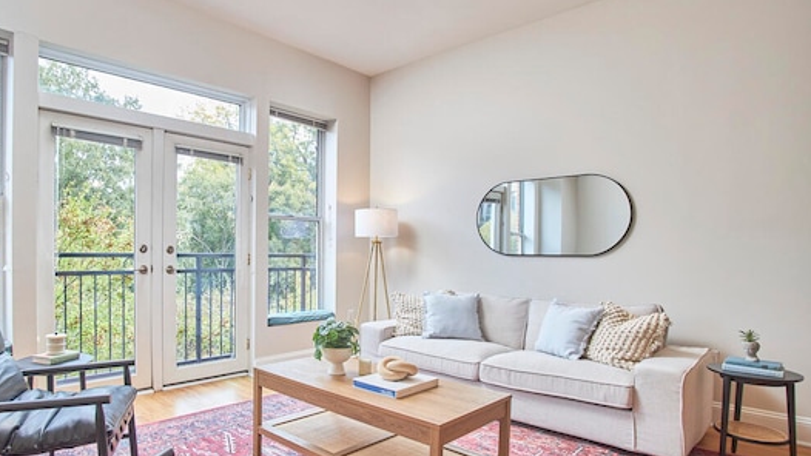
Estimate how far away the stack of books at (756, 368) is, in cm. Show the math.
Endpoints: (721, 363), (784, 370)
True span ~ 33.0 cm
Span in the image = sqrt((784 - 721)**2 + (370 - 363)**2) = 63 px
Focal length ~ 480 px
Depth = focal length * true span / span in the image = 480 * 33.0 / 63 = 251.4 cm
